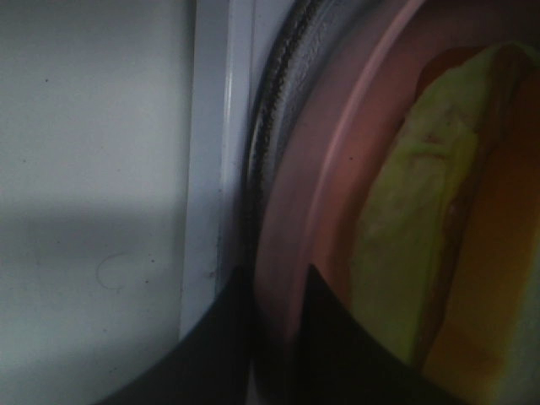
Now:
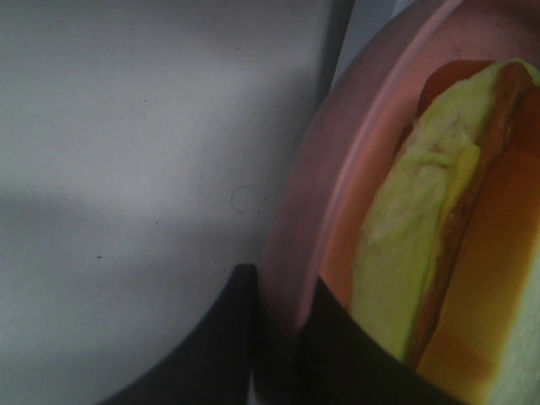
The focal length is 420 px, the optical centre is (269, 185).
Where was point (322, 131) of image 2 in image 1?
moved
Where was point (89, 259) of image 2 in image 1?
out of view
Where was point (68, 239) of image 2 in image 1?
out of view
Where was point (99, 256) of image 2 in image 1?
out of view
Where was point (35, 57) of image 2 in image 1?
out of view
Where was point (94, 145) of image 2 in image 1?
out of view
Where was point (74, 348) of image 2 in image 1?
out of view
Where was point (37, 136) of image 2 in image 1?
out of view
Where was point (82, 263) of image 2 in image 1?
out of view
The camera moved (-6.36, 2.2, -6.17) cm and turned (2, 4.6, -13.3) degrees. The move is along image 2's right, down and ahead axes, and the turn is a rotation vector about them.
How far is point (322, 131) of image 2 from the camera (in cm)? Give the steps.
Match in image 1: it moved, so can't triangulate
Depth: about 9.5 cm
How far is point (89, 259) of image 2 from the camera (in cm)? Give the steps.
Match in image 1: out of view, so can't triangulate
Depth: about 18.1 cm
